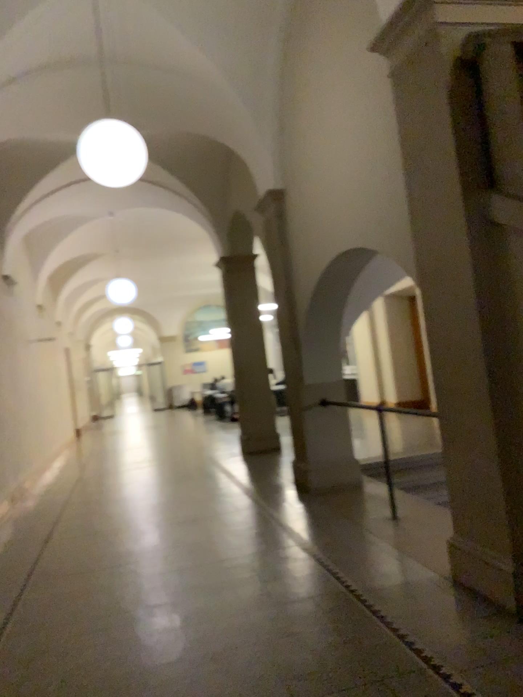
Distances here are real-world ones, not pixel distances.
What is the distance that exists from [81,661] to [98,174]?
326 cm

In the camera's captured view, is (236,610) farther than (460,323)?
Yes

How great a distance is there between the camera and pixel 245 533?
16.1 ft

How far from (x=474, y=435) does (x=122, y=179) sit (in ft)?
10.4

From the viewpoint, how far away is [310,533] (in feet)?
15.5

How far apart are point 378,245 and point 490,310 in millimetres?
1568

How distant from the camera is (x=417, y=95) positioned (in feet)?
11.1

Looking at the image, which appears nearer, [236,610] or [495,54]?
[495,54]

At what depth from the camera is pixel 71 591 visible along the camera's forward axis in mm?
4039

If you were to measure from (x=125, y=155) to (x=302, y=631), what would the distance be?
3.48 meters

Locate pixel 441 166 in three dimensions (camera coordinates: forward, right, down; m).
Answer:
(3.16, 0.98, -0.95)

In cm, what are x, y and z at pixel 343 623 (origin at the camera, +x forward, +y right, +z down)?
(310, 44, 150)

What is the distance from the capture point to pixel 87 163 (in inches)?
173

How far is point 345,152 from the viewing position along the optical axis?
4.75 m

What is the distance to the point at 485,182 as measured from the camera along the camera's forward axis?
300 cm

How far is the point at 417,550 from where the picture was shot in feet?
13.4

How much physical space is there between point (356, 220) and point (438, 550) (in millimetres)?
2539

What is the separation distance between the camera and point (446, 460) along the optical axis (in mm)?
3410

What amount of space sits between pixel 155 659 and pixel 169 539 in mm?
2008

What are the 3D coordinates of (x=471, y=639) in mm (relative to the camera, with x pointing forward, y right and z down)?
(2762, 997, 1413)
